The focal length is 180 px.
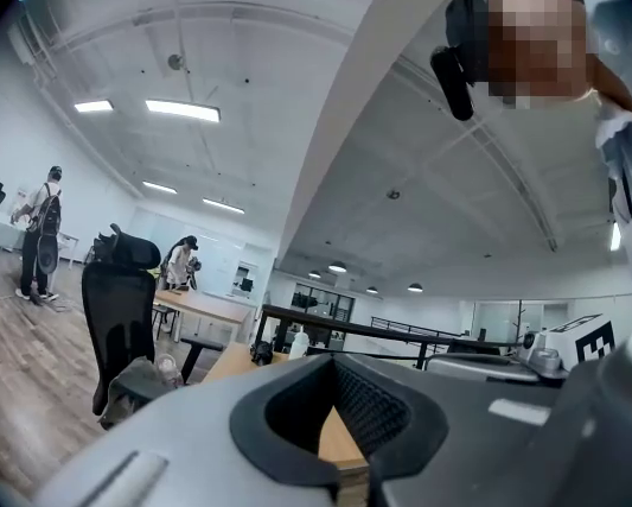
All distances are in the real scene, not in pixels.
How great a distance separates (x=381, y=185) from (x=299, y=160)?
1.747 meters

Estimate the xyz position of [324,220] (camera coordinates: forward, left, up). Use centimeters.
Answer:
(490.5, -22.3, 92.6)

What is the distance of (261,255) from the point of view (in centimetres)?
572.4

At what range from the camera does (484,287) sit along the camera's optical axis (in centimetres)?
460.9

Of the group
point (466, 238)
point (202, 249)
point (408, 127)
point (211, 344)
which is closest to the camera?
point (211, 344)

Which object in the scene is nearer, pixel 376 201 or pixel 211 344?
pixel 211 344

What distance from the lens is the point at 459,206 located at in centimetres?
295.0

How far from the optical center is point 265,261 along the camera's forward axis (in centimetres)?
569.0

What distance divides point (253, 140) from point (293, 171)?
1.088 m

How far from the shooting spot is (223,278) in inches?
198.20

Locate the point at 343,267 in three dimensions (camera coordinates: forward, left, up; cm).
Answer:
(523.9, -80.9, -42.1)

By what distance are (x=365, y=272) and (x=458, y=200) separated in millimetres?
3961

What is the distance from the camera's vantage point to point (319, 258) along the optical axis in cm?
607.9

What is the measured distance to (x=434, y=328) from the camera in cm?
530.6

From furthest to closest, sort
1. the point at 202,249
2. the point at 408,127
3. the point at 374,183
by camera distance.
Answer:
1. the point at 202,249
2. the point at 374,183
3. the point at 408,127

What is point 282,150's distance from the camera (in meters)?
3.321

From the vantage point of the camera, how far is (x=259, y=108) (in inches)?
95.92

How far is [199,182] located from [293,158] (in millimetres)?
3378

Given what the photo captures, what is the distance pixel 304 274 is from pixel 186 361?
5.267 m

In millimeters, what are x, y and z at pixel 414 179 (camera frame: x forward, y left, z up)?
(2857, -1761, 1369)

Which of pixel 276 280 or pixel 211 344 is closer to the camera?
pixel 211 344

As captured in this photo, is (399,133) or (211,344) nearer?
(211,344)

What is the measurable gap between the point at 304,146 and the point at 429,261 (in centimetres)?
494.5
